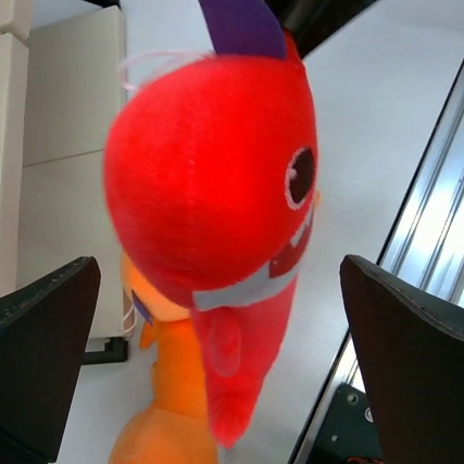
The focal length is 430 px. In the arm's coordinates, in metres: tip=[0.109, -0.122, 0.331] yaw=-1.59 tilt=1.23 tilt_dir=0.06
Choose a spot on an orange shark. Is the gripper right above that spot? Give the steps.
Orange shark: pixel (166, 430)
Going straight down, the gripper lands at: (217, 268)
Offset right in the picture: about -0.106 m
Offset up in the picture: about -0.085 m
Picture right, in the arm's axes = (cos(yaw), sin(yaw)) = (cos(-1.59), sin(-1.59)) = (-0.019, -1.000)
Picture up, in the arm's axes = (-sin(yaw), cos(yaw)) = (1.000, -0.019)
Move = offset right * picture right + offset up * picture up = -0.106 * (-0.019, -1.000) + (-0.085) * (1.000, -0.019) = (-0.083, 0.108) m
New position = tip + move = (0.109, -0.122) + (-0.083, 0.108) = (0.026, -0.014) m
Length of the move = sqrt((-0.083)^2 + 0.108^2) = 0.136 m
Lined up (within 0.02 m)? 0.136 >= 0.02, so no
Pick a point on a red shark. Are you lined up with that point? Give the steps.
Red shark: pixel (210, 170)
Going straight down, the gripper lands at: (217, 268)
Offset right in the picture: about 0.001 m
Offset up in the picture: about 0.029 m
Picture right, in the arm's axes = (cos(yaw), sin(yaw)) = (cos(-1.59), sin(-1.59)) = (-0.019, -1.000)
Picture up, in the arm's axes = (-sin(yaw), cos(yaw)) = (1.000, -0.019)
Move = offset right * picture right + offset up * picture up = 0.001 * (-0.019, -1.000) + 0.029 * (1.000, -0.019) = (0.029, -0.002) m
New position = tip + move = (0.109, -0.122) + (0.029, -0.002) = (0.138, -0.124) m
Length of the move = sqrt(0.029^2 + (-0.002)^2) = 0.029 m
Lined up (within 0.02 m)? 0.029 >= 0.02, so no
